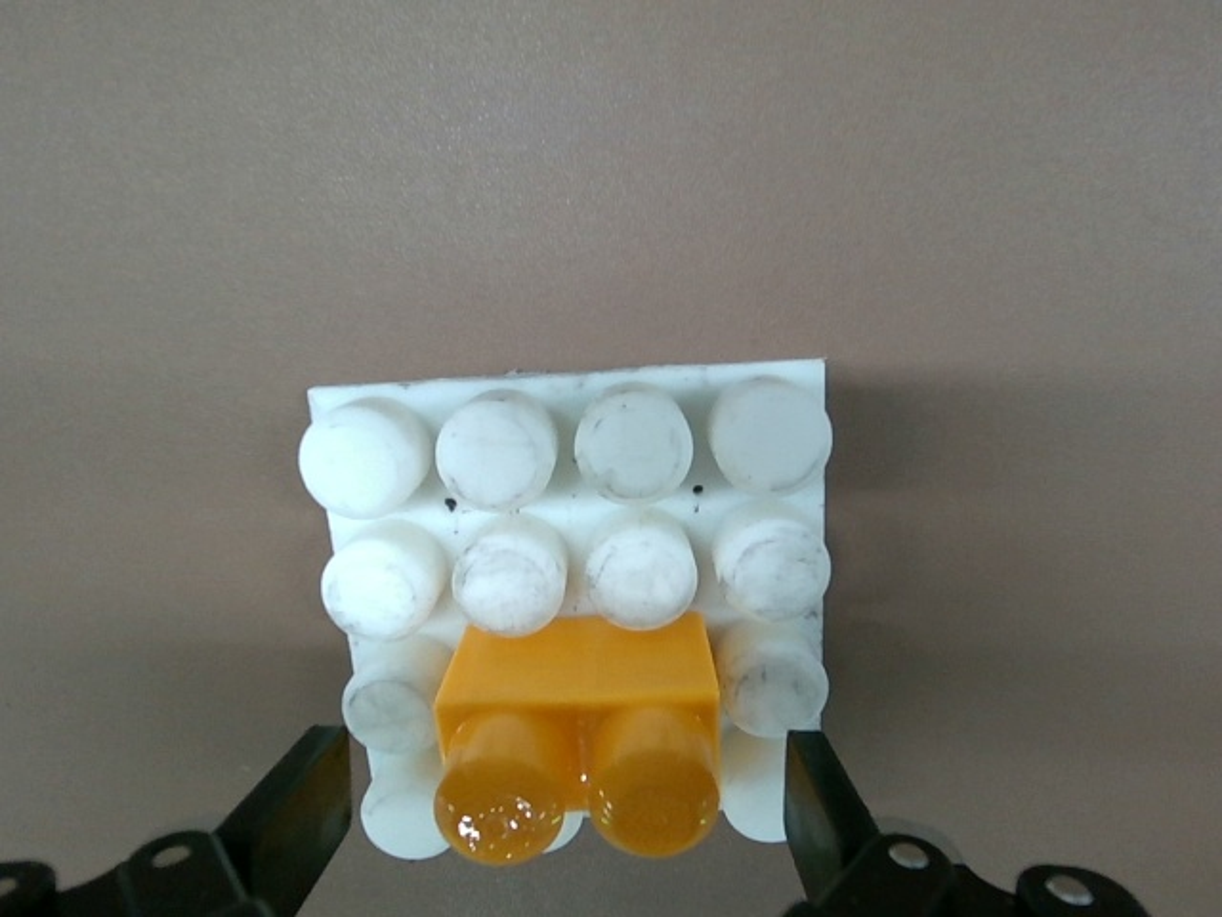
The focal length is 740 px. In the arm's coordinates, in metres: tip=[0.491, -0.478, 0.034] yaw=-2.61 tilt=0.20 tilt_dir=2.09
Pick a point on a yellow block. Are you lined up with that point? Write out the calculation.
Yellow block: pixel (577, 734)
Spot straight below the gripper: (570, 746)
Gap right in the picture ≈ 0.003 m
Gap up in the picture ≈ 0.004 m
Picture right, in the arm's axes = (cos(yaw), sin(yaw)) = (cos(-2.61), sin(-2.61)) = (-0.862, -0.507)
Picture up, in the arm's axes = (-sin(yaw), cos(yaw)) = (0.507, -0.862)
Move = gap right × picture right + gap up × picture up = 0.003 × (-0.862, -0.507) + 0.004 × (0.507, -0.862) = (-0.001, -0.005) m
Target = tip + move = (0.491, -0.478) + (-0.001, -0.005) = (0.490, -0.483) m
Distance to move = √((-0.001)² + (-0.005)²) = 0.005 m
Lined up (within 0.02 m)? 0.005 < 0.02, so yes
